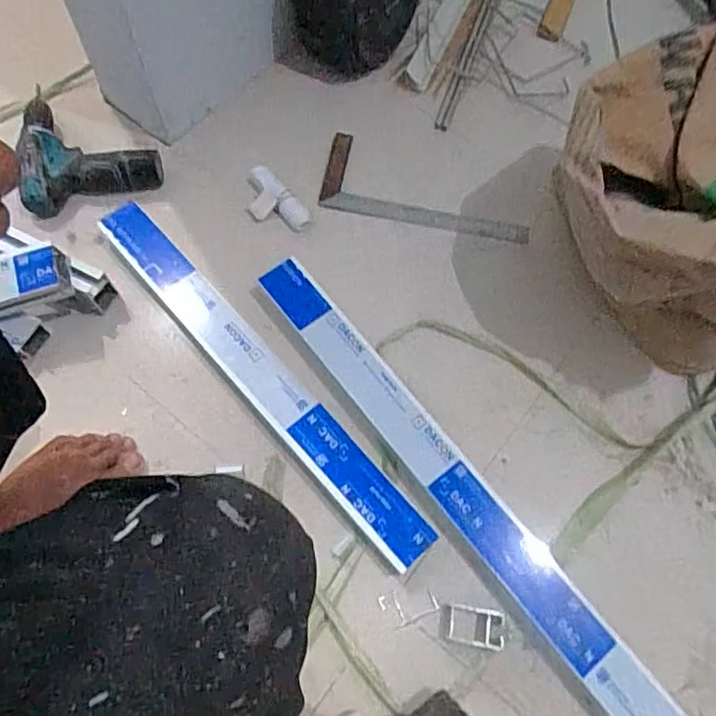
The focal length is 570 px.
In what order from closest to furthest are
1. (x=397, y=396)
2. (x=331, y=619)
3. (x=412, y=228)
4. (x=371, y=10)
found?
1. (x=331, y=619)
2. (x=397, y=396)
3. (x=412, y=228)
4. (x=371, y=10)

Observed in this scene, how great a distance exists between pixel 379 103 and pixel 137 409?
56.2 centimetres

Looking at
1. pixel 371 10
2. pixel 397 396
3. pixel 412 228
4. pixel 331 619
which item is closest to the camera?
pixel 331 619

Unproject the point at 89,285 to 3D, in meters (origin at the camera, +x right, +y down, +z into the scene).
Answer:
(-0.324, -0.088, 0.687)

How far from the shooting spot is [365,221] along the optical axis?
792mm

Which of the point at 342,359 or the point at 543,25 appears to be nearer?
the point at 342,359

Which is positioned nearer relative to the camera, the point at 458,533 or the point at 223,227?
the point at 458,533

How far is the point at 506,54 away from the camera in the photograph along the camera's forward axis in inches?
35.51

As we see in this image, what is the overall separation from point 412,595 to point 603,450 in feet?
0.942

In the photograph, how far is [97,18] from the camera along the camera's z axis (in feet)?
2.229

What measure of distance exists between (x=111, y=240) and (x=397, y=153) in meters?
0.439

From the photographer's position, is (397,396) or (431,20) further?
(431,20)

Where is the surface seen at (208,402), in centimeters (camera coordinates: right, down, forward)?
(-18.4, 5.5, 69.9)

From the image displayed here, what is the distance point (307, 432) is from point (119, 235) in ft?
1.194

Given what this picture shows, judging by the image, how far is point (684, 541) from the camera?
65.2cm

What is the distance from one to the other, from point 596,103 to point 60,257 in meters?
0.623

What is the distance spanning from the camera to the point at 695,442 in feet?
2.248

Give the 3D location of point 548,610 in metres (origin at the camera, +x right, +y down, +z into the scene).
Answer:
(0.199, 0.263, 0.592)

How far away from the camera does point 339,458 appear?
0.645m

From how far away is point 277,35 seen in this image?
919 millimetres

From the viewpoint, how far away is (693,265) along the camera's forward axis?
1.678 ft

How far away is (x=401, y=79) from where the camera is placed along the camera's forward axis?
0.867 meters

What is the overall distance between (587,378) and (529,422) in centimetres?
9.9
